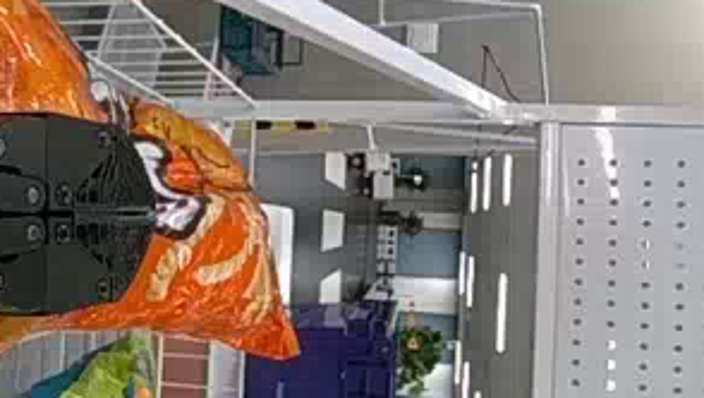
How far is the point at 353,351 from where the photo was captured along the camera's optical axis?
1.022 metres

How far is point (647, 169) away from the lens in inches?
16.53

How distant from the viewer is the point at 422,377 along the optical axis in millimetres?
7102

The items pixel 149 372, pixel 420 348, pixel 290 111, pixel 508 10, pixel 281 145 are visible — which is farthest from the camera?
pixel 420 348

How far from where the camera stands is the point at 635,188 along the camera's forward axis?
420 millimetres

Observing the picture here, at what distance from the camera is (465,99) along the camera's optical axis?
0.379 m

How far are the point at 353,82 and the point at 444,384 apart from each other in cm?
584.8

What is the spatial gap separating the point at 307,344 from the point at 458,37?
4.807ft

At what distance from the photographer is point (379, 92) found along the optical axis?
220.1 cm

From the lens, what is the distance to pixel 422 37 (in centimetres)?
206.8

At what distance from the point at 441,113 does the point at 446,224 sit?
6.938m

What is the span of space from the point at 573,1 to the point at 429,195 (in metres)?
5.363

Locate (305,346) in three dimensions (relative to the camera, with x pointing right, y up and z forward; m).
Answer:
(-0.095, -0.298, 1.036)

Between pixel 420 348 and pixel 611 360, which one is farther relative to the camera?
pixel 420 348

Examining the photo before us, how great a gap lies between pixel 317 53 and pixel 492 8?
727 mm

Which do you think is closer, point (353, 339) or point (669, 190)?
point (669, 190)

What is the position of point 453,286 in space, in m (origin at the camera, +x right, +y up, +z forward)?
(1.390, -1.203, 7.168)

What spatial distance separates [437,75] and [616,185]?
18.7 cm

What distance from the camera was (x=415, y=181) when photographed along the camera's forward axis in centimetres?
737.9

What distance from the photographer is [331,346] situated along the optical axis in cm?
102.9

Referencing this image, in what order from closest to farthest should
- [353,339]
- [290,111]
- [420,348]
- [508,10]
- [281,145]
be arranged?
[290,111] < [353,339] < [508,10] < [281,145] < [420,348]

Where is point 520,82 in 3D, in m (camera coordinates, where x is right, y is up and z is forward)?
(0.635, 0.438, 1.997)
